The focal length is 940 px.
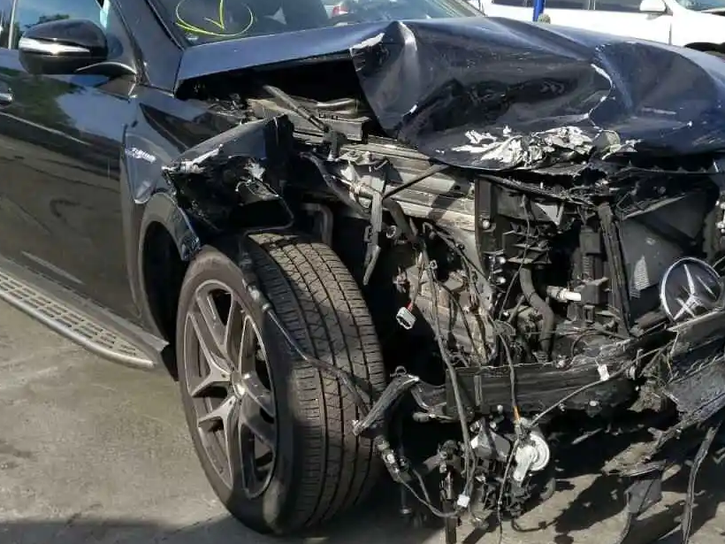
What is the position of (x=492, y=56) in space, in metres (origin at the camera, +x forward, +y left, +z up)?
(2.64, -0.37, 0.61)

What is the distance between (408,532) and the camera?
291cm

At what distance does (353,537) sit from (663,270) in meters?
1.22

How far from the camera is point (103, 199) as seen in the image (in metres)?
3.32

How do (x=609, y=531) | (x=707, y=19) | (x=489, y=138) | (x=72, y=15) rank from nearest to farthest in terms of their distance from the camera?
(x=489, y=138) < (x=609, y=531) < (x=72, y=15) < (x=707, y=19)

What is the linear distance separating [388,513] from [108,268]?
133 cm

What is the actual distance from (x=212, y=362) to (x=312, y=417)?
518mm

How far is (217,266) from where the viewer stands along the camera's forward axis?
2.78 metres

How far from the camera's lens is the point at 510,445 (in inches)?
97.7

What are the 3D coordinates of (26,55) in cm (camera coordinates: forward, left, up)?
(322, 116, 75)

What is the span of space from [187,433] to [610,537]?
1.58 meters

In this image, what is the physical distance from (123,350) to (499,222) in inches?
64.1

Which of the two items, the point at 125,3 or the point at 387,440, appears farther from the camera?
the point at 125,3

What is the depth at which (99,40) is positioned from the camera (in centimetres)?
322

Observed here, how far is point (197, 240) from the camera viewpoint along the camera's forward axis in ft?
9.38

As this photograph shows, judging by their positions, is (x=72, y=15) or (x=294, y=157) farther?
(x=72, y=15)

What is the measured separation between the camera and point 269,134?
2.59 m

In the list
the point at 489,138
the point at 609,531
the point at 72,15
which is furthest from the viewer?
the point at 72,15

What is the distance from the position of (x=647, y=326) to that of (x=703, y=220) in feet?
1.27

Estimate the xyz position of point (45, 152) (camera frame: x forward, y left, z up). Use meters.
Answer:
(3.59, 1.22, 0.46)

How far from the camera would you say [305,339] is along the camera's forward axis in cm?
256

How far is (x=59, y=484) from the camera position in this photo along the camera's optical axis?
10.6 feet

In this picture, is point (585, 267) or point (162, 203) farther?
point (162, 203)
